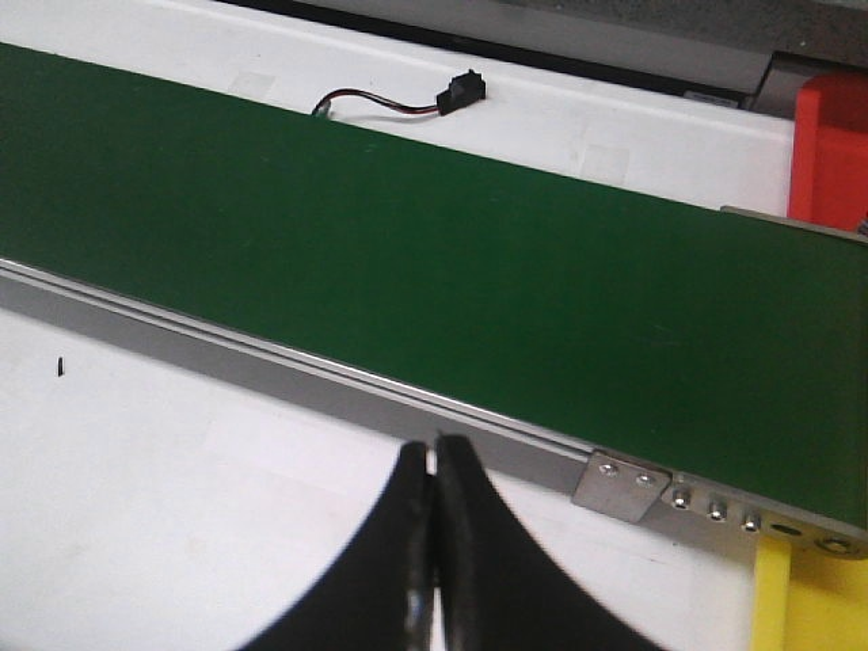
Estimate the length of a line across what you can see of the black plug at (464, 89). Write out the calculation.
Physical span ≈ 3.9 cm
Endpoints: (437, 102), (482, 81)
Span in pixels = √((482 - 437)² + (102 - 81)²) = 50 px
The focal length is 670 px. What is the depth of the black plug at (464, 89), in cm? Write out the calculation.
Distance from the camera = focal length · physical span / span in pixels = 670 · 3.9 / 50 = 52.3 cm
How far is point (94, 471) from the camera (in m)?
0.359
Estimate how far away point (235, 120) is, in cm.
40.2
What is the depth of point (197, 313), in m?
0.328
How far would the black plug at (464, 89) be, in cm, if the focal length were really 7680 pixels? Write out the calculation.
Distance from the camera = focal length · physical span / span in pixels = 7680 · 3.9 / 50 = 599.0 cm
